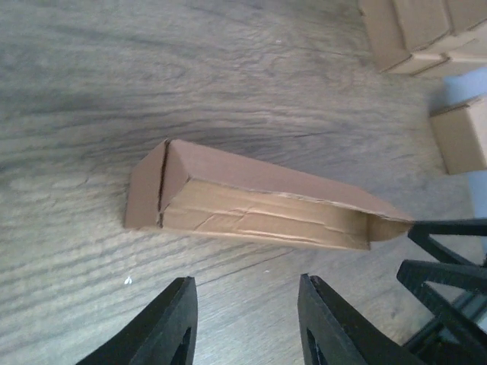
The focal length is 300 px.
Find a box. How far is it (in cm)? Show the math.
Location: (459, 125)
Opposite edges: (457, 104), (467, 171)
Apparent size = sqrt((467 - 457)**2 + (171 - 104)**2) = 68 px
Actual size ~ 11.6 cm
Distance = focal length * actual size / apparent size = 300 * 11.6 / 68 = 51.2 cm
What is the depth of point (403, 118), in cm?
48.2
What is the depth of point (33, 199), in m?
0.207
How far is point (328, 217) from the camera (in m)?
0.230
